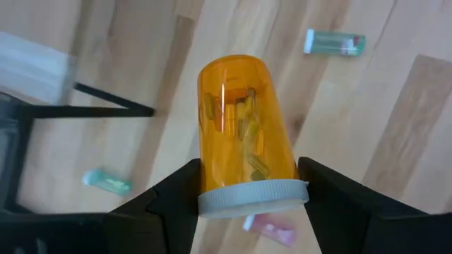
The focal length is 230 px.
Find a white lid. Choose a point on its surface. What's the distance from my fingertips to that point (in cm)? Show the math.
Where the fingertips would meet: pixel (249, 169), depth ≈ 11.0 cm
White lid: pixel (267, 196), depth ≈ 7.7 cm
Ahead = object depth - fingertip depth = 7.7 - 11.0 = -3.3 cm
Right of the fingertips ≈ 0.3 cm
Down from the fingertips ≈ 0.4 cm
Distance = √(ahead² + right² + down²) = √((-3.3)² + 0.3² + 0.4²) = 3.3 cm
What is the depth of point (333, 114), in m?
0.28
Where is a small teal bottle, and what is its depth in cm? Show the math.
Position in the image: (323, 42)
Edge pixels: (305, 41), (365, 44)
Apparent size = √((365 - 305)² + (44 - 41)²) = 60 px
Physical size ≈ 6.7 cm
Distance from the camera = focal length · physical size / apparent size = 230 · 6.7 / 60 = 25.7 cm
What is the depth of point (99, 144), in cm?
35.3
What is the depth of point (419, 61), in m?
0.25
